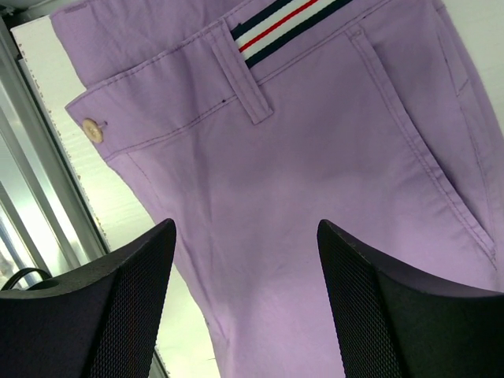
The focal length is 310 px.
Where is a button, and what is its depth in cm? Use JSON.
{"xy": [93, 133], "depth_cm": 17.8}
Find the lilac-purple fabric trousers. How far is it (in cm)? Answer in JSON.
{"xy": [361, 127], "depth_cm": 16.9}
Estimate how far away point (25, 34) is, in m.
0.20
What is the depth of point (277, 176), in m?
0.18
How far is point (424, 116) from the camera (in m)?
0.16
